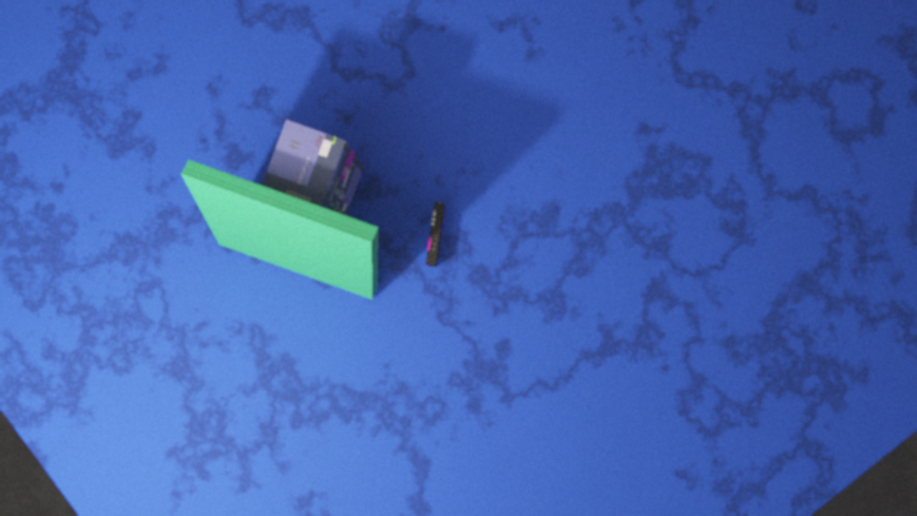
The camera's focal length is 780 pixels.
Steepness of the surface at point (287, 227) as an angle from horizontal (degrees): 72
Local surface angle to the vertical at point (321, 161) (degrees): 90
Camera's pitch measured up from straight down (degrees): 3
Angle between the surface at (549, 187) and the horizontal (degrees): 0
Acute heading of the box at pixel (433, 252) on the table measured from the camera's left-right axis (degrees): 82
